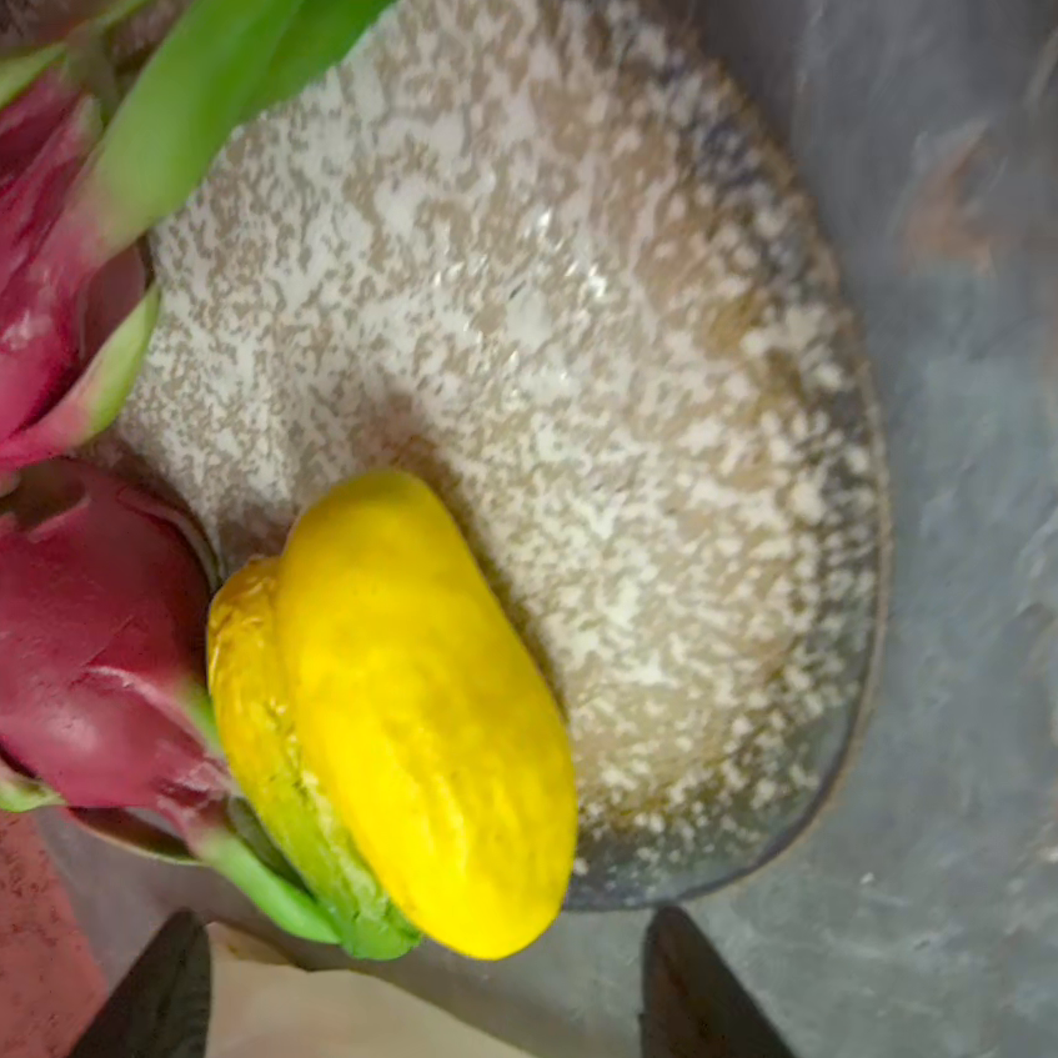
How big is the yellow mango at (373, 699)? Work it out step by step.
Physical size ≈ 10.9 cm
Opposite edges: (286, 546), (517, 951)
Size in pixels = sqrt((517 - 286)^2 + (951 - 546)^2) = 466 px
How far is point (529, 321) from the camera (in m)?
0.17
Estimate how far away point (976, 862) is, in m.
0.18
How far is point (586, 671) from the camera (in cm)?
20.7
